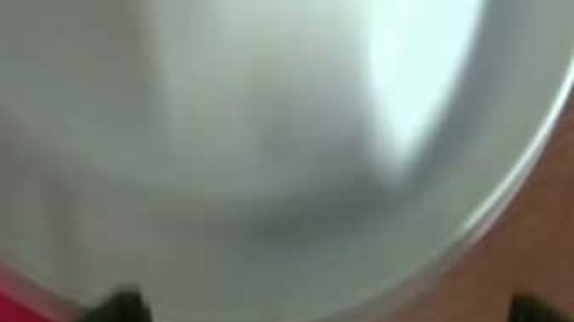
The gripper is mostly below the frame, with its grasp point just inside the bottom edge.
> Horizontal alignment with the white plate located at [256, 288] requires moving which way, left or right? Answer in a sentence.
In this image, the white plate located at [256, 288] sits on the gripper's left.
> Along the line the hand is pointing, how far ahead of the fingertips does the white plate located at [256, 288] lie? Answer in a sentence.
The remaining forward travel before the fingers are even with the white plate located at [256, 288] is 5.0cm.
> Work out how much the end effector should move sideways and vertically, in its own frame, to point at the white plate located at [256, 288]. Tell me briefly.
The gripper should go 1.9cm left and 3.9cm down.
